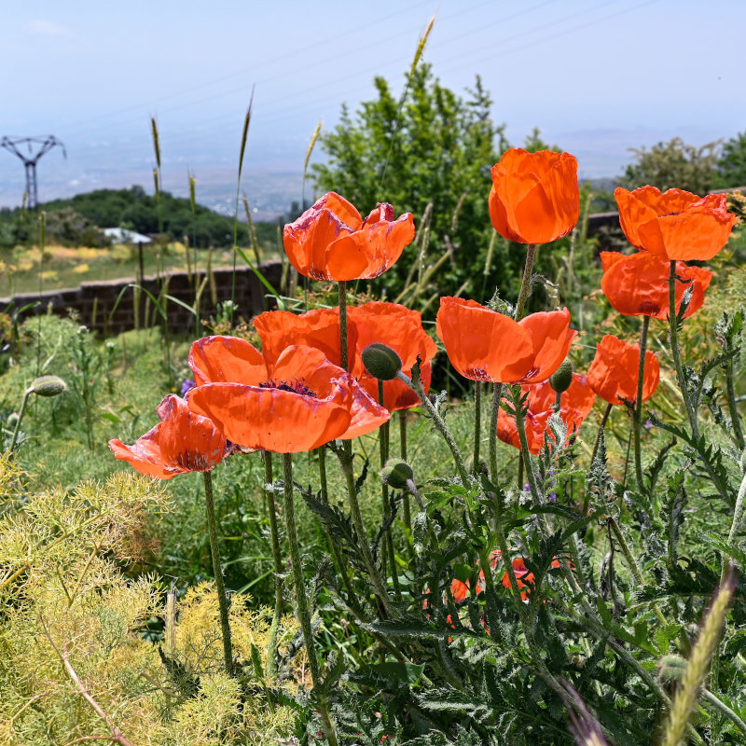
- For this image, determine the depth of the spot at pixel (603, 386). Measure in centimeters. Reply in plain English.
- The distance from the camera to the spot at pixel (603, 386) is 68.8 cm.
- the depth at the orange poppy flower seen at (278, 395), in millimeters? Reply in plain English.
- The orange poppy flower seen at (278, 395) sits 614 mm from the camera.
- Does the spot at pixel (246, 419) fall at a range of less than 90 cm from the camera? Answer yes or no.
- Yes.
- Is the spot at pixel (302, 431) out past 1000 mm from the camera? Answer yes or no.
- No.
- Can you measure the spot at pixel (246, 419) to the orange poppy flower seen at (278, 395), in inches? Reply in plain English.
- Measured in 3D, the distance from the spot at pixel (246, 419) to the orange poppy flower seen at (278, 395) is 1.0 in.
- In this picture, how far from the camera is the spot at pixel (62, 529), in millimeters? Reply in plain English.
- From the lens, the spot at pixel (62, 529) is about 665 mm away.
